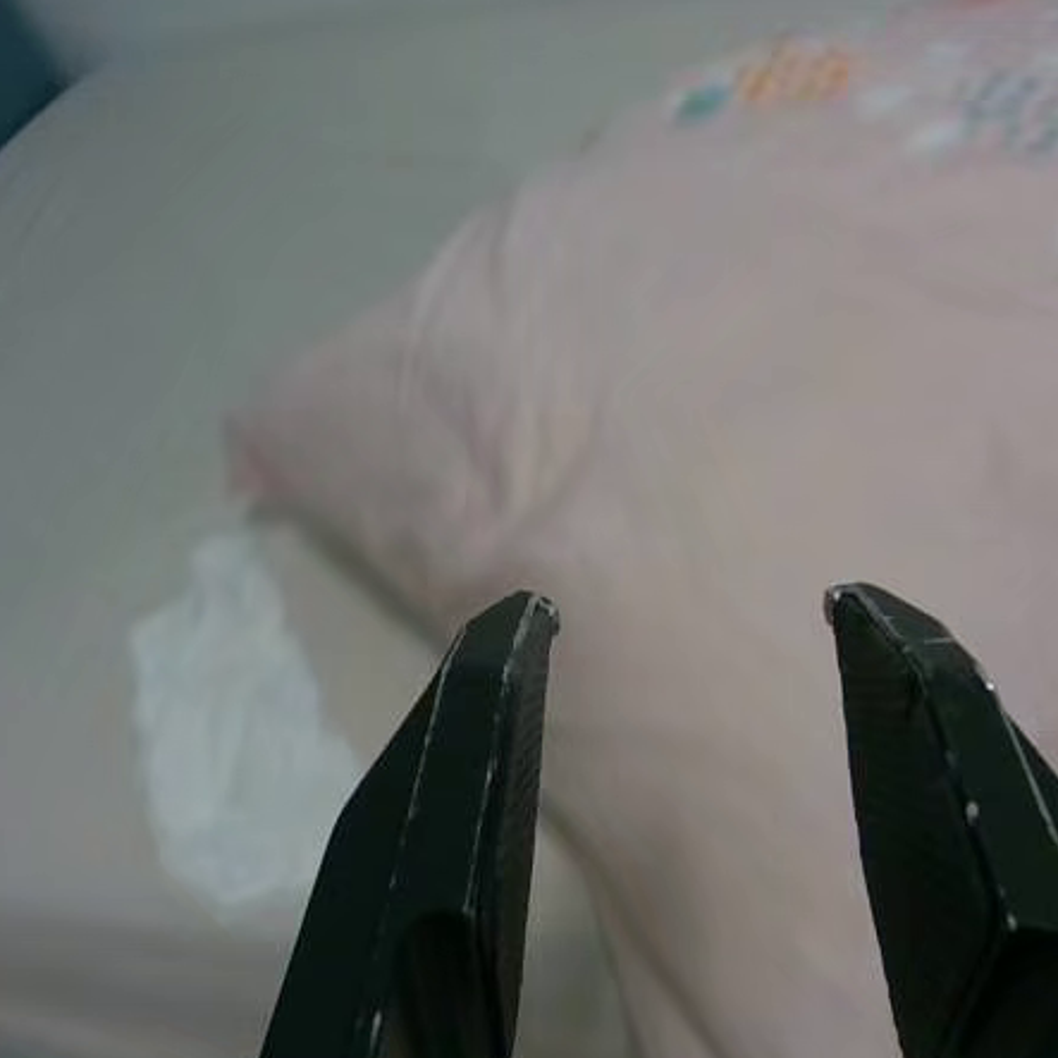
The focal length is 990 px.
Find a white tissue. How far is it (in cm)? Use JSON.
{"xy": [249, 772], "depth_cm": 42.9}
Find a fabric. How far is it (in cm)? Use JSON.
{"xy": [923, 306], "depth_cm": 32.5}
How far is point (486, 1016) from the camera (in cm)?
7.4
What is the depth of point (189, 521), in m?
0.531
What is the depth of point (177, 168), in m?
0.805
